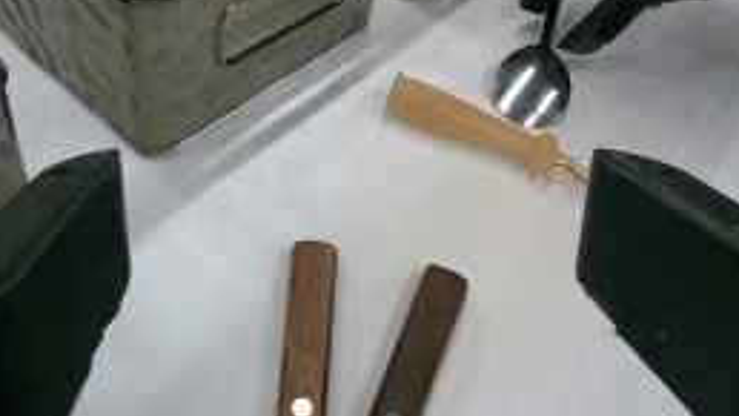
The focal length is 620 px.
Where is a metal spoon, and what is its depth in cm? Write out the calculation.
Position in the image: (531, 90)
Edges: (499, 65), (565, 65)
Apparent span = 565 - 499 = 66 px
True span ≈ 3.3 cm
Distance from the camera = focal length · true span / apparent span = 620 · 3.3 / 66 = 31.0 cm
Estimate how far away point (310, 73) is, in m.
0.30
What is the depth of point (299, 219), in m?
0.24
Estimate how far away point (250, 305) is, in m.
0.21
